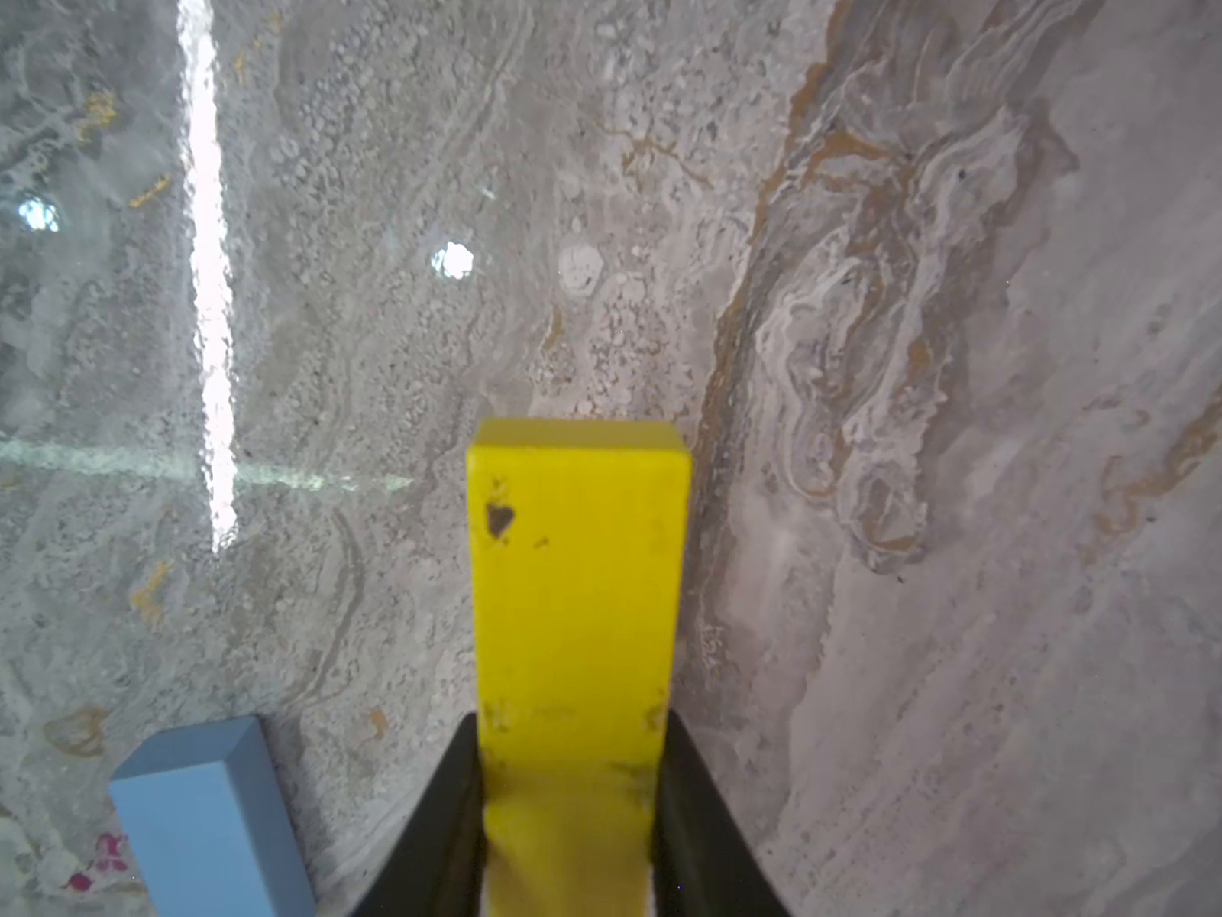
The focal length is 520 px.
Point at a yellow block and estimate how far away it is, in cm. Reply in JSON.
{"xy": [575, 488], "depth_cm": 6.4}
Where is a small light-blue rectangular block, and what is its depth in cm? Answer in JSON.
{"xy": [193, 788], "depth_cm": 12.0}
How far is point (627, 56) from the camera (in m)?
0.108
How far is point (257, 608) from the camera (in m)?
0.127
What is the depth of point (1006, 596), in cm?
13.9
